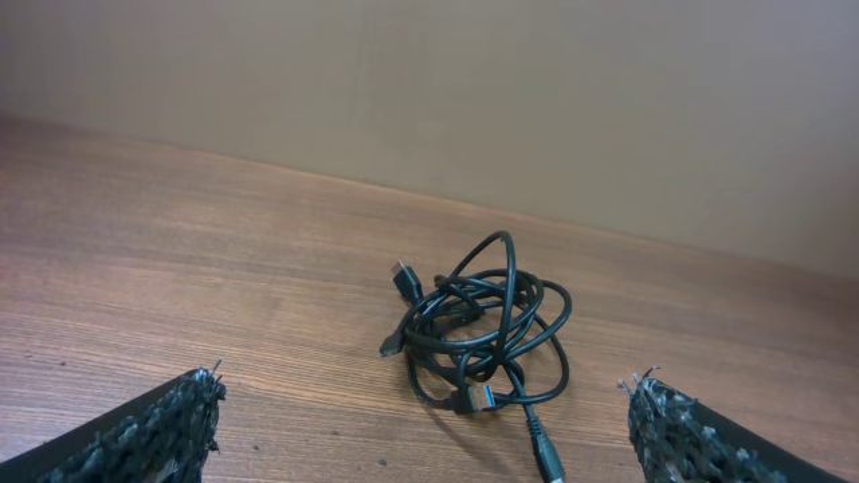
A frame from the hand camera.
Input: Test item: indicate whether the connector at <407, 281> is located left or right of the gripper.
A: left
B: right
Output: A
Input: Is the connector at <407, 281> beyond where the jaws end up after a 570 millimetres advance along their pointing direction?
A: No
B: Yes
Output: A
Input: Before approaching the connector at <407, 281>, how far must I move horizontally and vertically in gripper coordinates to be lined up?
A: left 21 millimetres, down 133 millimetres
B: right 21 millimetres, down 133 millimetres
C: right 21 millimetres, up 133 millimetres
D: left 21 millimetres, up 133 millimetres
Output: A
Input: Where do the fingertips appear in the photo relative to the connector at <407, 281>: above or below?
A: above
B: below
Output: B
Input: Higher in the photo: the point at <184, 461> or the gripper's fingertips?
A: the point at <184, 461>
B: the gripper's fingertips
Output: B
